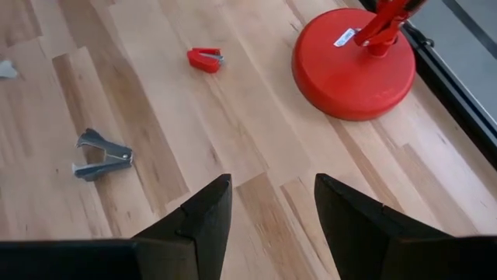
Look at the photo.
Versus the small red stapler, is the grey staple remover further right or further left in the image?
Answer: left
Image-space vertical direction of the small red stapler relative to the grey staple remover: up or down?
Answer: up
